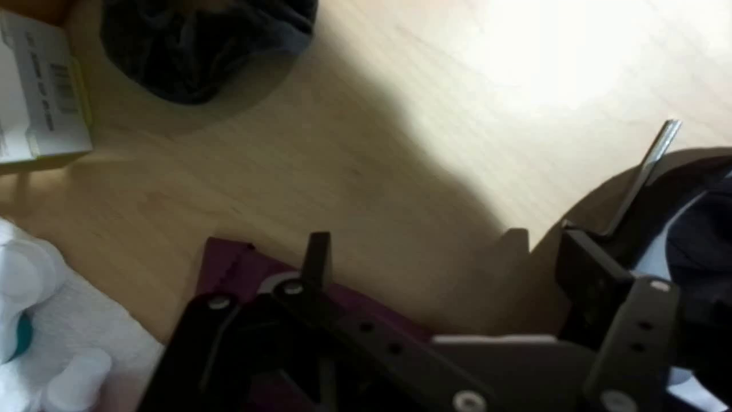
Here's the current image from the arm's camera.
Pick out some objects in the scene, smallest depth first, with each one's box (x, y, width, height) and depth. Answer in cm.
- white cardboard box: [0, 10, 92, 154], 15.4 cm
- black velvet scrunchie: [101, 0, 216, 104], 15.5 cm
- silver metal rod: [602, 120, 80, 117], 17.4 cm
- purple cloth: [196, 237, 236, 175], 17.8 cm
- white plastic bottle: [0, 239, 70, 124], 17.8 cm
- white plastic bottle: [39, 349, 73, 63], 18.6 cm
- white towel: [0, 219, 162, 193], 19.5 cm

